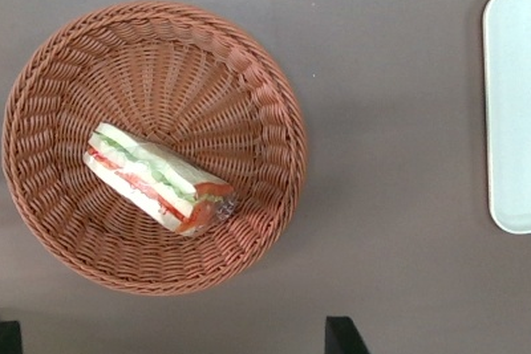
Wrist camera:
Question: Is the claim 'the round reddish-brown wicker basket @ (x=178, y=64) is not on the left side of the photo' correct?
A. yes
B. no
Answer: B

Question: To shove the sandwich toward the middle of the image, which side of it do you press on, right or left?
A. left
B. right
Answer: A

